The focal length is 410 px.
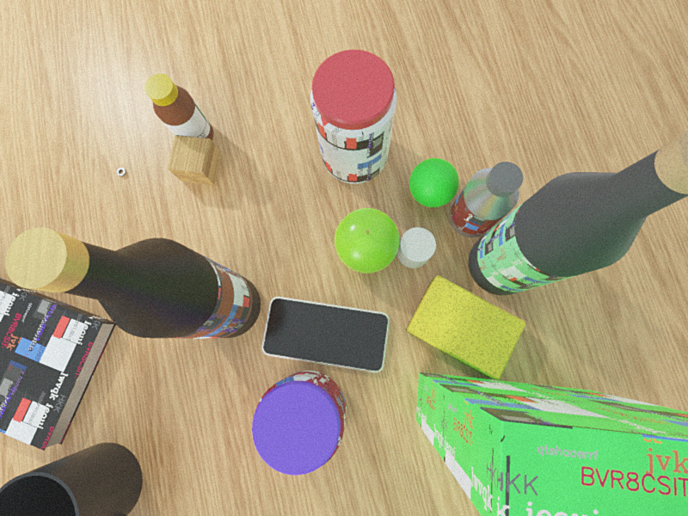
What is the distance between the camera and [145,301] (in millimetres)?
271

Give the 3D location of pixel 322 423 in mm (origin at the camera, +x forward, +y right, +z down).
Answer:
(376, -19, 150)

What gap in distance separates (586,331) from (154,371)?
0.500 metres

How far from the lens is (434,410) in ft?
1.183

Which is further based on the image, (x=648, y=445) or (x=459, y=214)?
(x=459, y=214)

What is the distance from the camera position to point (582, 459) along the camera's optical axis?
0.192 metres

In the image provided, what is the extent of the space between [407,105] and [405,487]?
0.454m

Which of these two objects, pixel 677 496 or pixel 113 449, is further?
pixel 113 449

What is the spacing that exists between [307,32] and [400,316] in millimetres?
399

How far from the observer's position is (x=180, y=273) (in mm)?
293

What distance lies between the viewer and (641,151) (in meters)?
0.512

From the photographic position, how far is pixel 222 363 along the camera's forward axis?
0.482 metres

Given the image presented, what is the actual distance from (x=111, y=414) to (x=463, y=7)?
677 mm

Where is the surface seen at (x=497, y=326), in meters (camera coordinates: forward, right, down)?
(0.450, 0.166, 0.074)

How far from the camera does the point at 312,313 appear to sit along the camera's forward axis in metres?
0.481

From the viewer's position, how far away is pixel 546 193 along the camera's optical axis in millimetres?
306

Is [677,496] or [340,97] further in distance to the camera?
[340,97]
